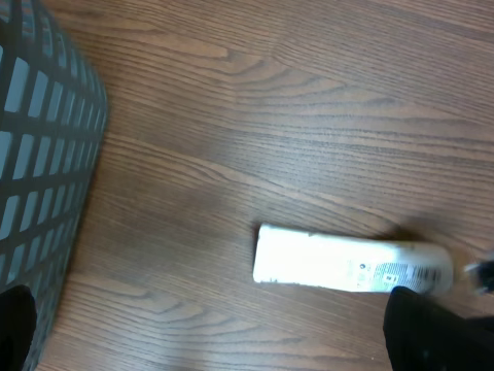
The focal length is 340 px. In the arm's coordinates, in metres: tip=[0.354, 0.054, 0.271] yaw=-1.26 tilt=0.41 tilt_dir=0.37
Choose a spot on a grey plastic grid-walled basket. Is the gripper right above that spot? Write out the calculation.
Grey plastic grid-walled basket: pixel (11, 165)
Where the gripper would land: (210, 205)
Gap right in the image ≈ -0.105 m
Gap up in the image ≈ 0.040 m
Image right, in the arm's axes = (cos(yaw), sin(yaw)) = (cos(-1.26), sin(-1.26)) = (0.306, -0.952)
Image up, in the arm's axes = (-sin(yaw), cos(yaw)) = (0.952, 0.306)
Move = gap right × image right + gap up × image up = -0.105 × (0.306, -0.952) + 0.040 × (0.952, 0.306) = (0.006, 0.112) m
Goal = tip + move = (0.354, 0.054) + (0.006, 0.112) = (0.360, 0.166) m
Distance to move = √(0.006² + 0.112²) = 0.112 m
Lined up (within 0.02 m)? 0.112 ≥ 0.02, so no
